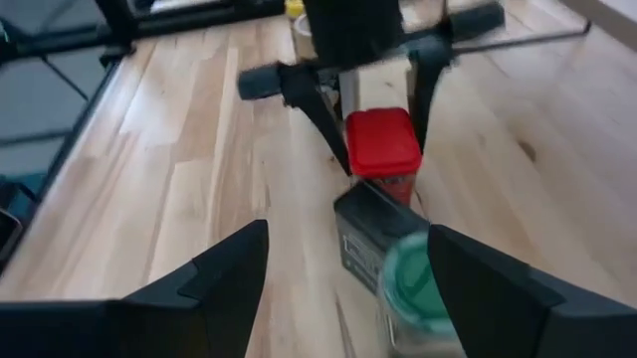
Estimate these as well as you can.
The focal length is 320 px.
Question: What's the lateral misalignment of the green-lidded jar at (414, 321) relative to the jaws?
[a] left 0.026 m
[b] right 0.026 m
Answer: [b]

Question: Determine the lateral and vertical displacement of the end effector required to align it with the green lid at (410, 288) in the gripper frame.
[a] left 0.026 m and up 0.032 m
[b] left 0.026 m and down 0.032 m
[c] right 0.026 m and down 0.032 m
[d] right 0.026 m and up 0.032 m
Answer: [c]

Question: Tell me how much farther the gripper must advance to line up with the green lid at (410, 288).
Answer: 0.013 m

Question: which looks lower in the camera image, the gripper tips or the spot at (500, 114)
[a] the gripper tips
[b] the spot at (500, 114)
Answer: [a]

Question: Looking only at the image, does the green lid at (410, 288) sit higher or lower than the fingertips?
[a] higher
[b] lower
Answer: [b]

